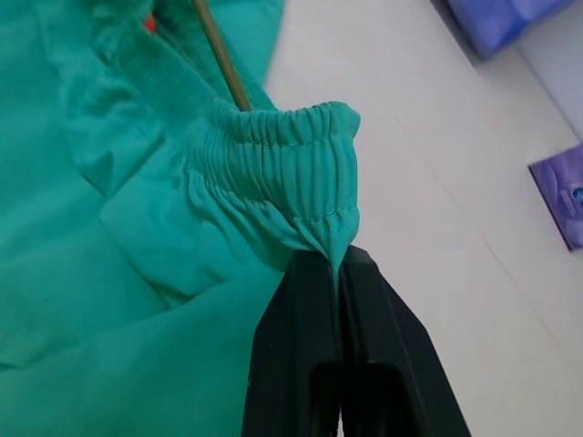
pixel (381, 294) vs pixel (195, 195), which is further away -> Pixel (195, 195)
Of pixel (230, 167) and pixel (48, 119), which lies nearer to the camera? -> Pixel (230, 167)
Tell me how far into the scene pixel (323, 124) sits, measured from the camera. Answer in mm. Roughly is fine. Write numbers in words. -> Eighty-six millimetres
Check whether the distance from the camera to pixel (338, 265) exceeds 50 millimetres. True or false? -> True
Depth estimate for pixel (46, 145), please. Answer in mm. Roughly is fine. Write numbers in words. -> One hundred forty-six millimetres
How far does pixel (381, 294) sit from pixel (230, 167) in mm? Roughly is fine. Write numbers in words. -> Fifty-seven millimetres
